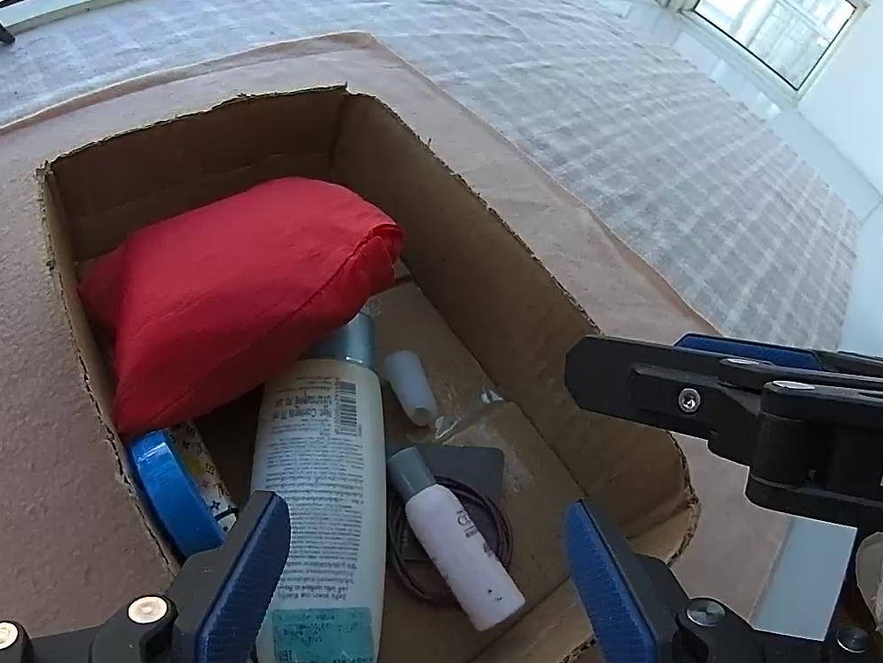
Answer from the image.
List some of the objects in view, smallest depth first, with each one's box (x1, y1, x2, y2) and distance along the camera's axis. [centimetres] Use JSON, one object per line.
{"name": "blue tape roll", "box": [129, 430, 224, 559], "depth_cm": 12.7}
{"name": "red fabric pouch", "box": [79, 178, 403, 438], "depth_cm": 15.8}
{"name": "small white bottle", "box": [387, 447, 525, 631], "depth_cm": 17.1}
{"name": "brown cable", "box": [387, 477, 514, 607], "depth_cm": 20.4}
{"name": "white plastic cap", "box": [381, 350, 439, 426], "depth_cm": 22.6}

